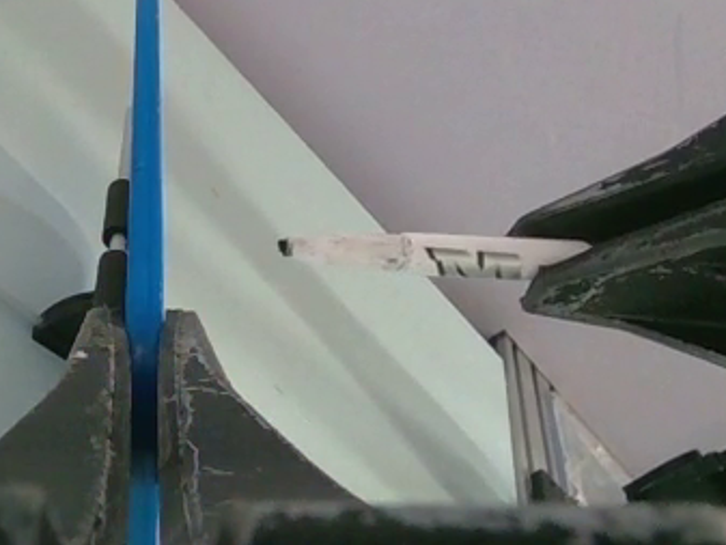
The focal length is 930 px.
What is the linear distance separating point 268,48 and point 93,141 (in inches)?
13.98

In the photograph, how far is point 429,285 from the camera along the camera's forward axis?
0.917 metres

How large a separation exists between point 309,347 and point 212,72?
1.001ft

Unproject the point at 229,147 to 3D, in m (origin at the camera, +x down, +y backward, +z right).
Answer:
(-0.099, -0.728, -0.107)

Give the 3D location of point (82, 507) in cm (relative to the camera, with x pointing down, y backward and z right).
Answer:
(1.9, -7.2, -2.2)

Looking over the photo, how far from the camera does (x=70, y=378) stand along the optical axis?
0.350 ft

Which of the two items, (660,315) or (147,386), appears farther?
(660,315)

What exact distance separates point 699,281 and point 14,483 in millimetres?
196

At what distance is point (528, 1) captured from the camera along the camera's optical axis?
844 mm

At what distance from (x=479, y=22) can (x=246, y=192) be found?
0.294m

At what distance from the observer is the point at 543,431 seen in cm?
89.1

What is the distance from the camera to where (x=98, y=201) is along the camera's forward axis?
0.508 meters

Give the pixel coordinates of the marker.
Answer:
(406, 255)

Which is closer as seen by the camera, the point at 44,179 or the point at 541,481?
the point at 44,179

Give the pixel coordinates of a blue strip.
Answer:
(143, 85)

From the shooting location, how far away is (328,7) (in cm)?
85.0

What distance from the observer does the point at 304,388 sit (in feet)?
1.910

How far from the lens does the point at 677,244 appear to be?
230 millimetres

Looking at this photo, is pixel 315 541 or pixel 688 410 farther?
pixel 688 410
